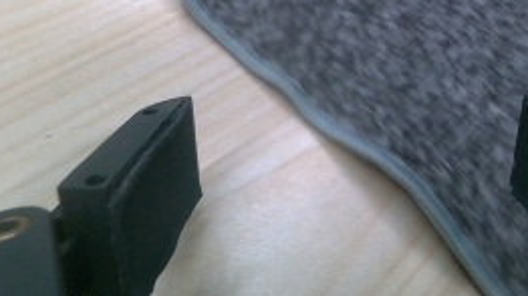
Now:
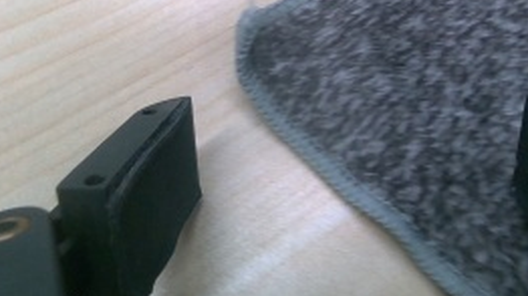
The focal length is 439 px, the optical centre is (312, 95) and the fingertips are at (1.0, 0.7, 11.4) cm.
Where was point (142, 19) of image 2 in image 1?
[90, 0]
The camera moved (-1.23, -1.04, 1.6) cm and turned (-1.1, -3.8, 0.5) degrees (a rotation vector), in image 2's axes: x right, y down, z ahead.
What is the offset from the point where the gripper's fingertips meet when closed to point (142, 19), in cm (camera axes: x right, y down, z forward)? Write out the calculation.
Same point in image 1: (90, 0)
Lens distortion: small
Corrected for the turn = (90, 0) rotated by (1.1, 3.8, -0.5) degrees = (124, -4)
Parallax in y = -4 - 19 = -23 px
Pixels from centre = -4 - 95 = -99 px
Depth = (focal length * move down - pixels from centre * move ahead) / parallax = (439 * (-1.04) - (-99) * 1.6) / (-23) = (-456.56 - (-158.4)) / (-23) = -298.16 / (-23) = 13.0 cm
Right of the camera = (x - centre x) * depth / focal length = (142 - 312) * 13.0 / 439 = -5.0 cm
Down from the camera = (y - centre y) * depth / focal length = (19 - 95) * 13.0 / 439 = -2.3 cm
Offset = (right, down, depth) - fingertips = (-5.0, -2.3, 13.0) - (1.0, 0.7, 11.4) = (-6.0, -3.0, 1.6) cm
Would the fingertips close on that exact spot? no
